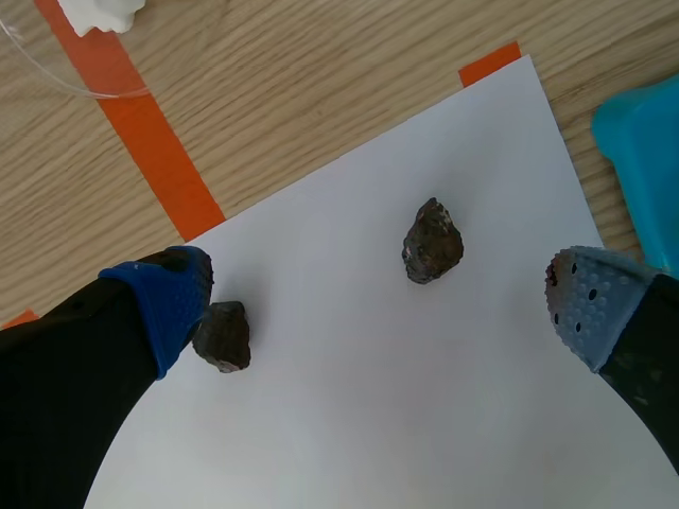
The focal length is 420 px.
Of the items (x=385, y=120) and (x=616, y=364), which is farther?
(x=385, y=120)

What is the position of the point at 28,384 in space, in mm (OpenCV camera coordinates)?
(-46, 18, 60)

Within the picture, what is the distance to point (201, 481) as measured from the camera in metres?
0.197

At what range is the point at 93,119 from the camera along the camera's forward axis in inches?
6.01

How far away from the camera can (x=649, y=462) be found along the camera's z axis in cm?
16.7

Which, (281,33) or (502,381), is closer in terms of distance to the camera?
(281,33)

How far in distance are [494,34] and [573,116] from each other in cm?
3.7

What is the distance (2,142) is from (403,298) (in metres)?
0.166

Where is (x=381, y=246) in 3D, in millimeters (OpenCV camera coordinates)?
(14, -6, 154)

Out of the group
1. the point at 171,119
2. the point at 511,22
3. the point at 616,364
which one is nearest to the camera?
the point at 616,364

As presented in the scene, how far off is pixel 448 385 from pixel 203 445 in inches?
4.50

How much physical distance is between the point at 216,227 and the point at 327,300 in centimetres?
5.1

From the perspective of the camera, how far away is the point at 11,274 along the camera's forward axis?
0.176 meters

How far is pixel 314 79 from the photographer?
140 mm

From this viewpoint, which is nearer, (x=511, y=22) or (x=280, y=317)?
(x=511, y=22)

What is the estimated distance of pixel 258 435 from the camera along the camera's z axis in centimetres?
18.5

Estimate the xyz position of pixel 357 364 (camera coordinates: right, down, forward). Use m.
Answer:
(0.006, 0.041, 0.169)

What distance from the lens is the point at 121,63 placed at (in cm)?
14.6

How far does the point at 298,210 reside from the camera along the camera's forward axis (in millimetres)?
154

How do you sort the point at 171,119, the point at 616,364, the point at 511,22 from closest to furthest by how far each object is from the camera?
1. the point at 616,364
2. the point at 511,22
3. the point at 171,119

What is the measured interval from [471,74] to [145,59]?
0.366 feet

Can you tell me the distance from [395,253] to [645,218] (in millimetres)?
80

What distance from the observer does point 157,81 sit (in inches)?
5.75
